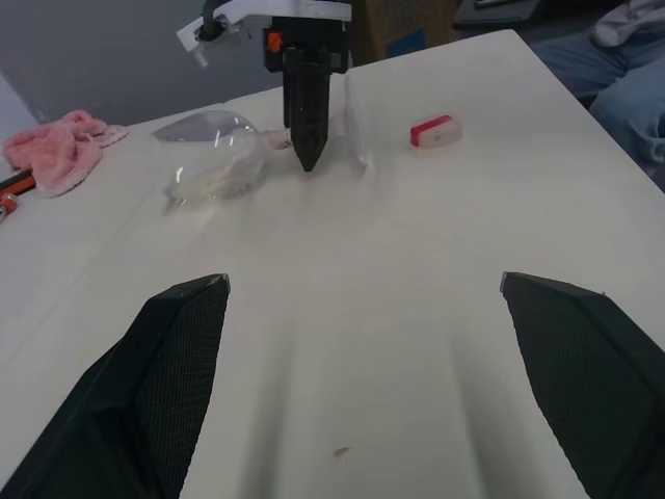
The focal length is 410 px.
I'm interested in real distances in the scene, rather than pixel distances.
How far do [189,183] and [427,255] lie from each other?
0.229 metres

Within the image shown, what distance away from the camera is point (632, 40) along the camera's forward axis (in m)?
0.945

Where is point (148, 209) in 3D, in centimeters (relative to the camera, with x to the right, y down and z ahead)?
(-17.8, -4.1, 39.1)

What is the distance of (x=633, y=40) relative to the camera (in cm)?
94.5

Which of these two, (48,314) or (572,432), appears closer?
(572,432)

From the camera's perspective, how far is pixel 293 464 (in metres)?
0.162

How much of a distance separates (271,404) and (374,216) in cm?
14.3

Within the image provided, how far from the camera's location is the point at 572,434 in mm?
75

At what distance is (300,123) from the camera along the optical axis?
0.992ft

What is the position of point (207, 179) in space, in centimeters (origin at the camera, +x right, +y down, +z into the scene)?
(-10.9, -6.4, 35.5)

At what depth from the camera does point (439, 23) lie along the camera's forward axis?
0.932 m

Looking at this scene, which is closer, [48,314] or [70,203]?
[48,314]

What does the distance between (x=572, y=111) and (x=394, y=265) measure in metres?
0.213

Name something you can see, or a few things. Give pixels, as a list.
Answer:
- wine glass (214, 155)

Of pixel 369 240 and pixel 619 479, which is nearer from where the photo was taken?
pixel 619 479

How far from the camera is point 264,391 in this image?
7.60 inches

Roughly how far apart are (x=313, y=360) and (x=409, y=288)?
0.208 ft

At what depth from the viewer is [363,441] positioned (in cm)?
16.2
